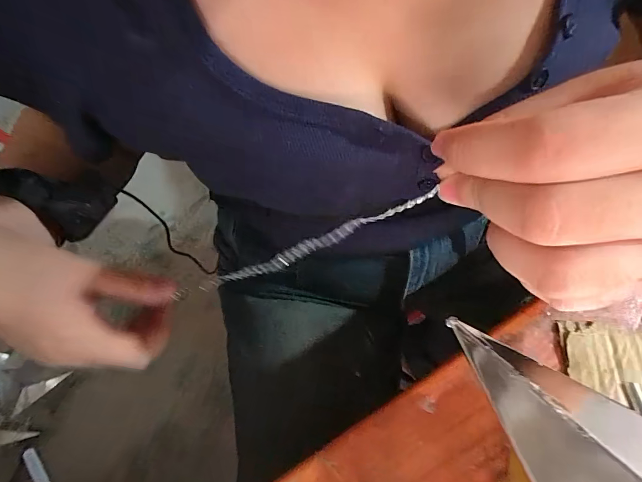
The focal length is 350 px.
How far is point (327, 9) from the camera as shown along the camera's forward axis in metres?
0.188

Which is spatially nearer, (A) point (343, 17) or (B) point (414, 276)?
(A) point (343, 17)

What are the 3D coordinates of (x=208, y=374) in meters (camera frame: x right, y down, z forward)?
(-0.310, 0.368, 0.970)

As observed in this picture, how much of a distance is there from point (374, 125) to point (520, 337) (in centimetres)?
19.1

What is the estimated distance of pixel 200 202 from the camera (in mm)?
1255

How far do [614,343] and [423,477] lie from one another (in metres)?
0.169

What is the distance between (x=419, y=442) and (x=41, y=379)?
37.97 inches

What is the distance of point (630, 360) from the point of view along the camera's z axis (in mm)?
248

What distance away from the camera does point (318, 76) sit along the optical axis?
196 millimetres

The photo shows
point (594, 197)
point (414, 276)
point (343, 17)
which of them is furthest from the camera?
point (414, 276)

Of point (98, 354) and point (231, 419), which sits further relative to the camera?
point (231, 419)

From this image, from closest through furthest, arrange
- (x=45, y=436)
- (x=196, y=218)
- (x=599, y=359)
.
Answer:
(x=599, y=359) < (x=45, y=436) < (x=196, y=218)

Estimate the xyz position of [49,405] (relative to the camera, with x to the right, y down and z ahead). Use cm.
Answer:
(-63.9, 38.6, 82.5)

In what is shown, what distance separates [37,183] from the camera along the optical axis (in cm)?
27.7

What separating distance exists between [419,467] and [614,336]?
17.2 centimetres

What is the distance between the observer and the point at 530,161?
0.329 feet

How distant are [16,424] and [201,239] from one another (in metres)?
0.637

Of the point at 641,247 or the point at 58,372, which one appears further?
the point at 58,372

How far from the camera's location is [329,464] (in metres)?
0.227

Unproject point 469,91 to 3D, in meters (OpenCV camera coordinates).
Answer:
(0.082, -0.083, 0.193)

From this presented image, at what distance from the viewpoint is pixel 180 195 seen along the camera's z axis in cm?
127.2

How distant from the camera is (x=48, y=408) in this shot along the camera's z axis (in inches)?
32.29

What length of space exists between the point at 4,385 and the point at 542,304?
102.7 centimetres
